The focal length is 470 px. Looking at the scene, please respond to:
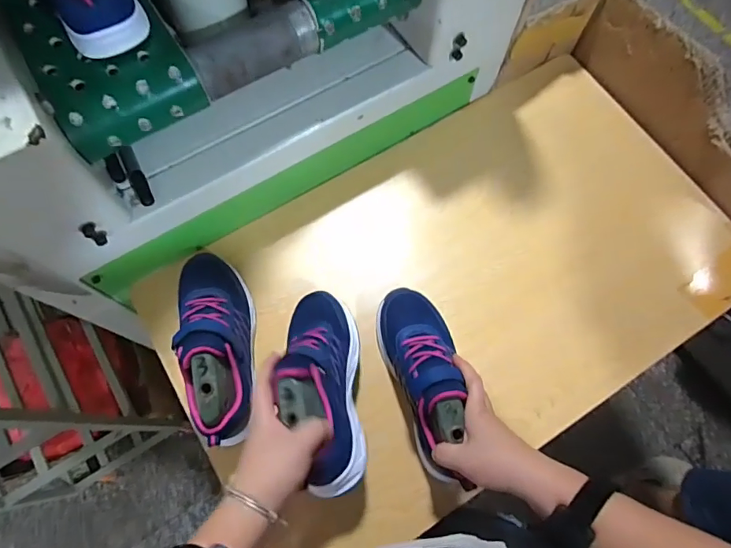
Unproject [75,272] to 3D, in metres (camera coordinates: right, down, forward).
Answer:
(-0.354, -0.001, 0.573)

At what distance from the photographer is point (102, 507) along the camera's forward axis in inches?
49.41

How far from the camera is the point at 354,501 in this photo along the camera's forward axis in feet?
1.892

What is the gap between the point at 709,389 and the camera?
1.336 m

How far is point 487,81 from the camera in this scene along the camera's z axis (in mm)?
752

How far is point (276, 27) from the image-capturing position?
51.0 cm

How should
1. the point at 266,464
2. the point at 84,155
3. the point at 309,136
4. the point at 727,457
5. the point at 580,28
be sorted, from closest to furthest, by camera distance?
the point at 266,464, the point at 84,155, the point at 309,136, the point at 580,28, the point at 727,457

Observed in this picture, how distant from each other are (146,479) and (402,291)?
1072 millimetres

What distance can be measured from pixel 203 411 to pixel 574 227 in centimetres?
58.7

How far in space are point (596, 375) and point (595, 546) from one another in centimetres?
28.6

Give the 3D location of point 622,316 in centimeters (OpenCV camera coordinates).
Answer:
(37.3, 6.2, 68.2)

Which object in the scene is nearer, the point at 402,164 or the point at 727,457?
the point at 402,164

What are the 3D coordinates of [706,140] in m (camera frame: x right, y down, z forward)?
(0.508, -0.199, 0.701)

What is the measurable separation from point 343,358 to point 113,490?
1.077 meters

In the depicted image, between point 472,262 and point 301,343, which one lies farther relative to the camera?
point 472,262

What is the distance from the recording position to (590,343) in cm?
66.6

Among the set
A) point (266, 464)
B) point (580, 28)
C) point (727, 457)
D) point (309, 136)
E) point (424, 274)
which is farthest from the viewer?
point (727, 457)

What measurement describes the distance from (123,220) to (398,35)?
438mm

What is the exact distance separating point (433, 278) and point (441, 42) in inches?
12.43

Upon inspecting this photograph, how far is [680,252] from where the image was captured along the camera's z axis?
70.5 cm

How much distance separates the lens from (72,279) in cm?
58.0

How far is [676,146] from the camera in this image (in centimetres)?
74.7

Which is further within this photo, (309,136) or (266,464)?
(309,136)
